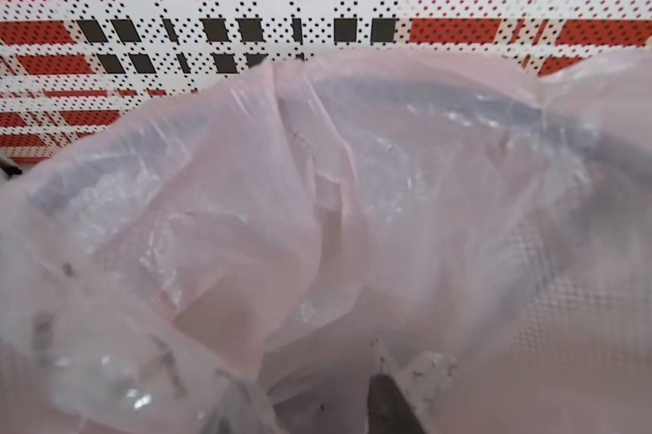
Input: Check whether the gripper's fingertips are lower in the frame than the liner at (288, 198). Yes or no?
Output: yes
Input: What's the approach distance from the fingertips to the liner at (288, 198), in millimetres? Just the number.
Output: 60
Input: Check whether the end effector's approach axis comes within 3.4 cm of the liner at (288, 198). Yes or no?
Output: yes
